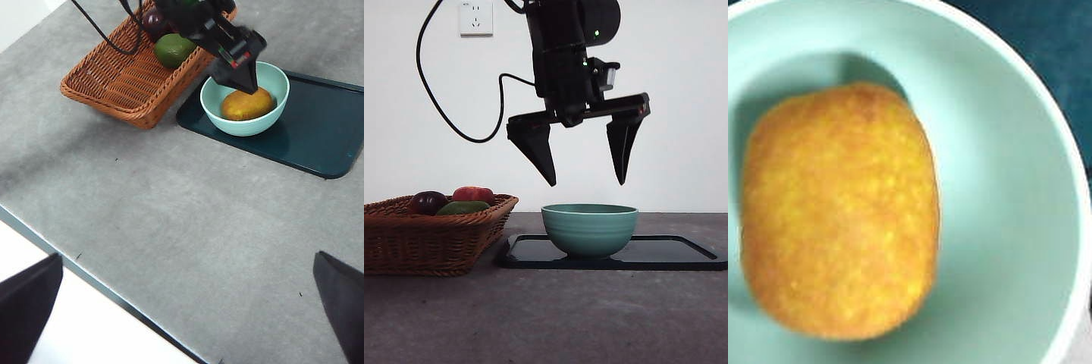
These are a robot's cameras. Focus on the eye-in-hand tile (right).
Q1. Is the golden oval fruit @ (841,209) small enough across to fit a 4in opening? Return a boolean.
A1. true

